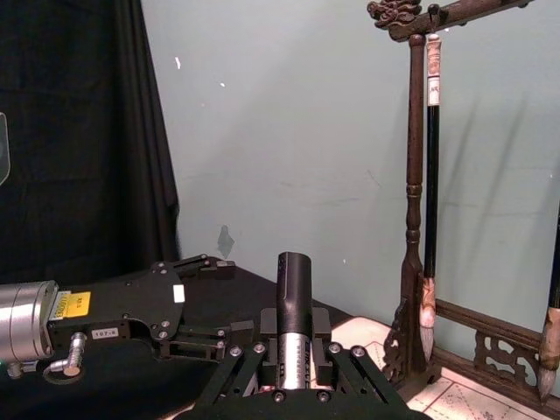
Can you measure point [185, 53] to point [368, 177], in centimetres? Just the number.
57.1

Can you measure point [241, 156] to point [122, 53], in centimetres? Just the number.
43.4

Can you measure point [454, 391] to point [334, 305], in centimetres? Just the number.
21.9

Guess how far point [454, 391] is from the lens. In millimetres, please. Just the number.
336

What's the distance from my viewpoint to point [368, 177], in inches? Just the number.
18.4

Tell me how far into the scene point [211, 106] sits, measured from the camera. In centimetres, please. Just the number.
74.0

